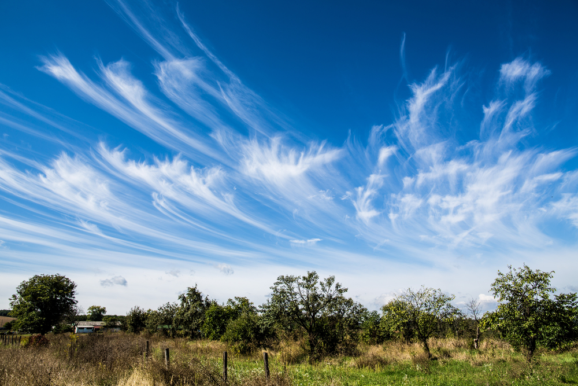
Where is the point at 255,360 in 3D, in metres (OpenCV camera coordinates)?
(-2.38, 11.76, 19.78)

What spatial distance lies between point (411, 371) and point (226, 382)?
1115cm

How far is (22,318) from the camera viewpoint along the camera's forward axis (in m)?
36.1

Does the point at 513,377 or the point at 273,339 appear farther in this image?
the point at 273,339

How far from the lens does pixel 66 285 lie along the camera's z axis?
130 ft

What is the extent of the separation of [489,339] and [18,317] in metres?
55.2

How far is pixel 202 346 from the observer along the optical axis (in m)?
24.1

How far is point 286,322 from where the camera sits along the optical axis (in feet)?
64.3

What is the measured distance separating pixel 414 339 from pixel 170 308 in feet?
115

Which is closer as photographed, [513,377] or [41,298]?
[513,377]

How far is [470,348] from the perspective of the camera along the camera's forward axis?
23.4 metres

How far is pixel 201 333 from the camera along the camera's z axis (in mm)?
37438

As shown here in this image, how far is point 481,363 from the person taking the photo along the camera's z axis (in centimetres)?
1633

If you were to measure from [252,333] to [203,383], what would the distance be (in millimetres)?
13925

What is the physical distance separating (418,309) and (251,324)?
41.1ft

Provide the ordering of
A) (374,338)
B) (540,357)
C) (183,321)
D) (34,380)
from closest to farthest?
(34,380), (540,357), (374,338), (183,321)

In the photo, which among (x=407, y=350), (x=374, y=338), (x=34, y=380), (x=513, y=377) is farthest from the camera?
(x=374, y=338)

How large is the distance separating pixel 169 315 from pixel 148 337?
866 cm

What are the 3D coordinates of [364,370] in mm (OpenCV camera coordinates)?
(4126, 9707, 15367)

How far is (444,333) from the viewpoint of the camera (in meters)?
31.9

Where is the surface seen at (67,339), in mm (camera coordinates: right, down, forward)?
(-19626, 13033, 24938)

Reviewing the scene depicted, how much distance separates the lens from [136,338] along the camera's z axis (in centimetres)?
2948

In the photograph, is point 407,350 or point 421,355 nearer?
point 421,355
